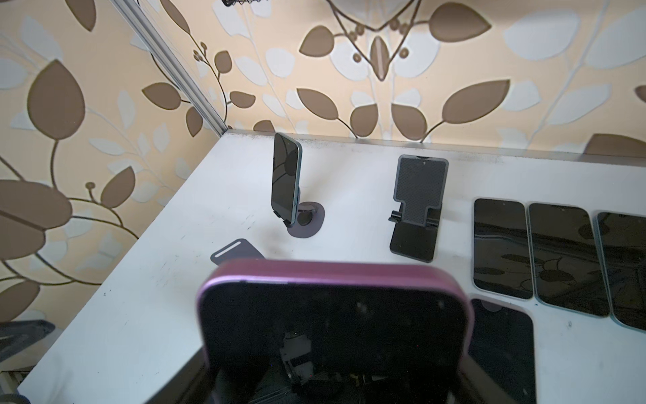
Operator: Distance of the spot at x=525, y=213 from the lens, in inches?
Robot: Approximately 14.1 in.
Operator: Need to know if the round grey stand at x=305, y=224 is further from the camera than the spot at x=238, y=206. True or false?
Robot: False
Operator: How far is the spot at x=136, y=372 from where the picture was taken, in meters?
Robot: Approximately 0.402 m.
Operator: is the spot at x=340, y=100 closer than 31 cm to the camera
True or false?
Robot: False
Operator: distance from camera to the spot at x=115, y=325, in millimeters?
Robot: Estimated at 469 mm.
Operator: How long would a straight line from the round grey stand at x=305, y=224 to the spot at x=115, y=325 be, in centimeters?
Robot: My estimate is 44.0 cm.
